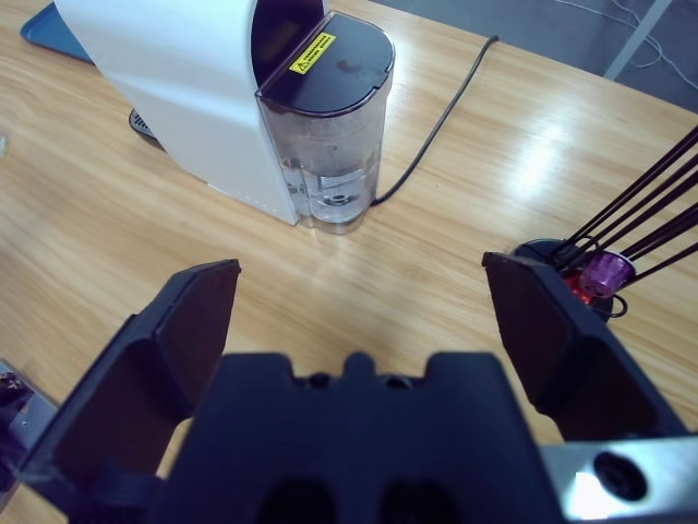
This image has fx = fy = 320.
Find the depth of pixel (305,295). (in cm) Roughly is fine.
I'd estimate 34 cm.

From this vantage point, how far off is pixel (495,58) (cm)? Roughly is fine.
Estimated at 47 cm.

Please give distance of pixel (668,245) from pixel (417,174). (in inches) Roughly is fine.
Looks like 12 in.

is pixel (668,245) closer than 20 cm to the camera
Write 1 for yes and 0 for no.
0

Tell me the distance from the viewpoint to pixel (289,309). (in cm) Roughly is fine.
I'd estimate 33 cm.

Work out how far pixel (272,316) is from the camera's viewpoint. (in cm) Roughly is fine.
Looks like 33 cm.

